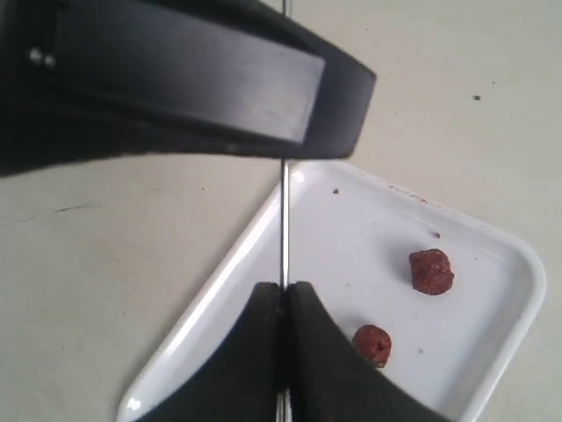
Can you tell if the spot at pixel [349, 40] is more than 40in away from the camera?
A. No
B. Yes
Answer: A. No
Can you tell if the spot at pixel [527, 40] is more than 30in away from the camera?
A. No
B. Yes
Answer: A. No
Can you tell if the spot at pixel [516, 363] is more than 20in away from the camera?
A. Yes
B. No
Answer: B. No
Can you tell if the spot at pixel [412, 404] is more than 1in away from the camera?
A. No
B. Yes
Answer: B. Yes
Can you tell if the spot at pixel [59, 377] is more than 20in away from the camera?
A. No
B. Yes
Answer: A. No
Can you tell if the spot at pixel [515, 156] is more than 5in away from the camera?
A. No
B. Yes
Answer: B. Yes
